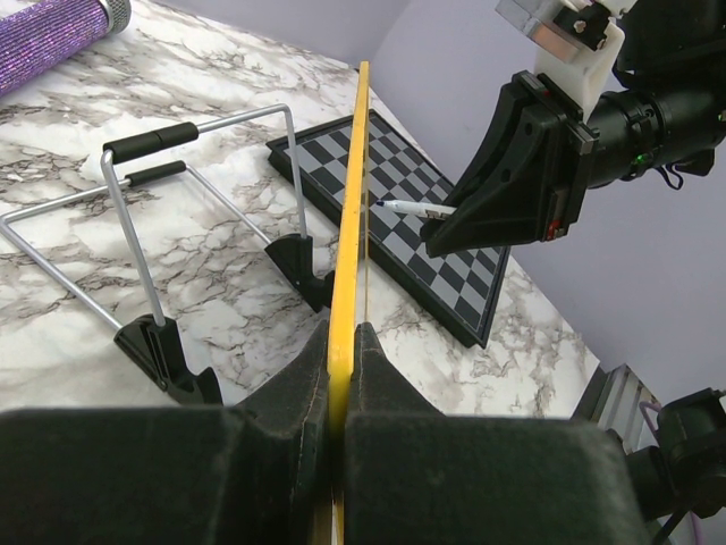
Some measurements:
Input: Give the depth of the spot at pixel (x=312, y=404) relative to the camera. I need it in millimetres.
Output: 82 millimetres
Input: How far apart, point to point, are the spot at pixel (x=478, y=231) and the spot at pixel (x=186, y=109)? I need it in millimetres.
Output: 326 millimetres
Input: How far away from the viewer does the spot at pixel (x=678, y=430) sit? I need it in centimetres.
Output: 42.5 centimetres
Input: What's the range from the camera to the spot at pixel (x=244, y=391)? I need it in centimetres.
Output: 29.5 centimetres
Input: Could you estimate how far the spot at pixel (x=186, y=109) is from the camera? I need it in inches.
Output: 17.8 inches
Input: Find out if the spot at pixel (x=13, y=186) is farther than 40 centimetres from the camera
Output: no
